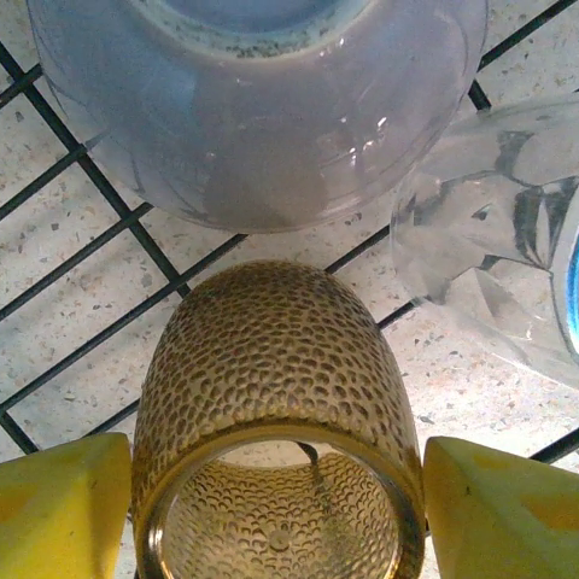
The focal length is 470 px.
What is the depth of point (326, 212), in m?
0.110
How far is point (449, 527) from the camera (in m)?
0.080
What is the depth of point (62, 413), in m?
0.187
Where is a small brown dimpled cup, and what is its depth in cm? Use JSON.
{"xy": [264, 361], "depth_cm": 8.6}
